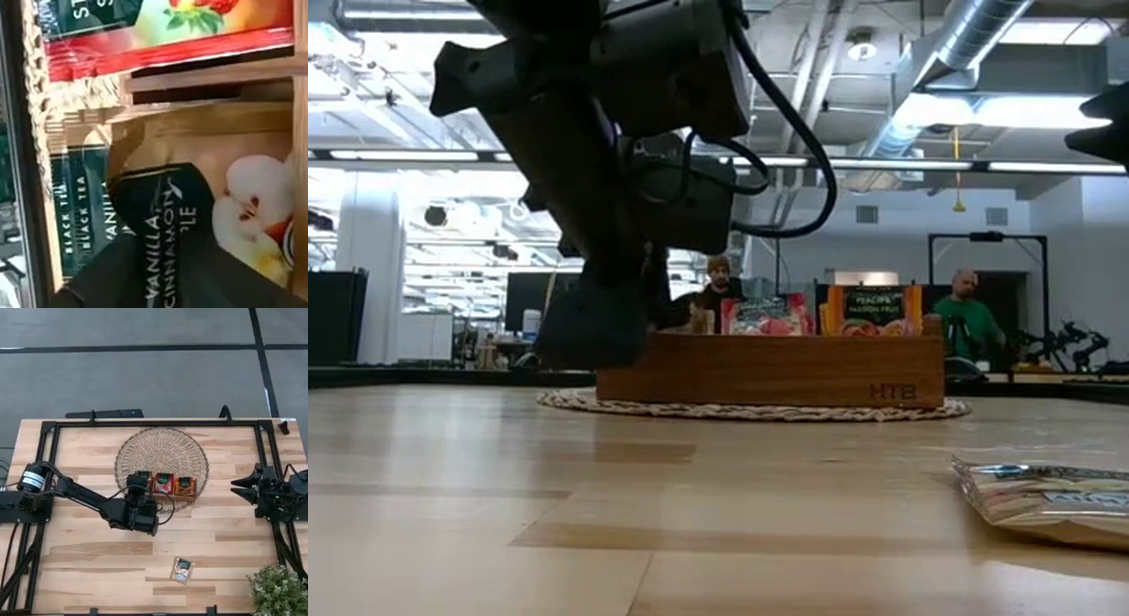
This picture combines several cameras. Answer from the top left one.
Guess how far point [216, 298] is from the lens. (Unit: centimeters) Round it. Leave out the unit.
7
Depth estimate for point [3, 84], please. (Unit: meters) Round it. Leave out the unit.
0.39
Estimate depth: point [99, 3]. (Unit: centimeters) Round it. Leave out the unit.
11
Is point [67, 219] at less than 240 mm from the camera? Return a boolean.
True
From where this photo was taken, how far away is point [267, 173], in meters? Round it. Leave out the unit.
0.11
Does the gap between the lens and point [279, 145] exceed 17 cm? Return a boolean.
False
